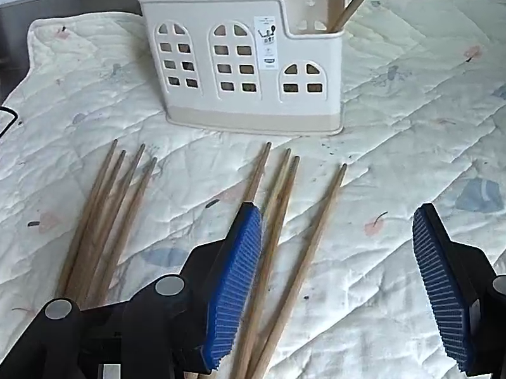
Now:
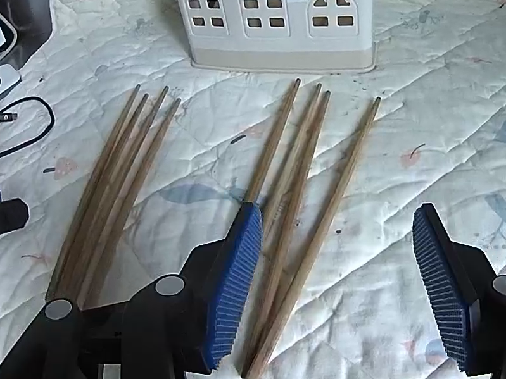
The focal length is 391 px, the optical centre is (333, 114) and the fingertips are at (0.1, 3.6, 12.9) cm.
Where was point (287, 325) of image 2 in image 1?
out of view
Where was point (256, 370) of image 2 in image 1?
out of view
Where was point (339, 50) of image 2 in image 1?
[308, 114]
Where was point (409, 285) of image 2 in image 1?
[370, 347]
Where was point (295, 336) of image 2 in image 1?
out of view
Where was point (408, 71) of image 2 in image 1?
[374, 134]
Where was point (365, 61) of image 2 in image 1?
[333, 124]
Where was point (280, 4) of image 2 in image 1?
[252, 70]
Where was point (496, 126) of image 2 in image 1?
[456, 192]
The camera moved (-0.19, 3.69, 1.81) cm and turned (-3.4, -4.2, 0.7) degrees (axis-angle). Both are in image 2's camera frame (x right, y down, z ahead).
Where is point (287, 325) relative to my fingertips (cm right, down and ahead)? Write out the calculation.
Match in image 1: out of view, so can't triangulate
Estimated depth ≈ 18.6 cm
Right of the camera ≈ -2.5 cm
Down from the camera ≈ 11.3 cm
Offset = (right, down, depth) − fingertips = (-2.5, 11.3, 18.6) − (0.1, 3.6, 12.9) = (-2.6, 7.7, 5.7) cm
If I closed now, would that point be between the fingertips? no
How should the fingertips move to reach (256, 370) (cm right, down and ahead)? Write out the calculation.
Match in image 1: out of view, so can't triangulate
Estimated depth ≈ 15.7 cm
Right of the camera ≈ -3.8 cm
Down from the camera ≈ 12.4 cm
Offset = (right, down, depth) − fingertips = (-3.8, 12.4, 15.7) − (0.1, 3.6, 12.9) = (-3.9, 8.8, 2.8) cm
If I closed now, would that point be between the fingertips? no
